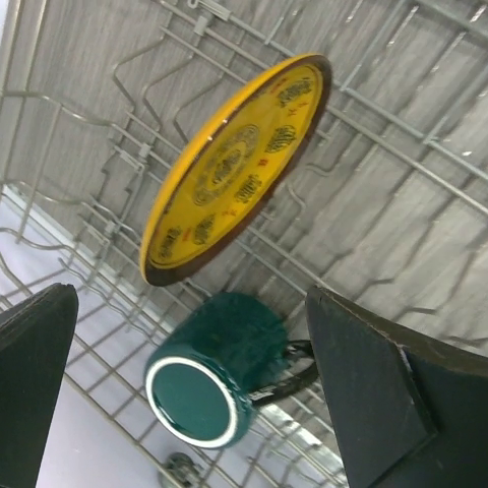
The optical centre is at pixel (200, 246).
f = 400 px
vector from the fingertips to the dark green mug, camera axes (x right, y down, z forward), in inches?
(0.6, 2.2, 3.9)
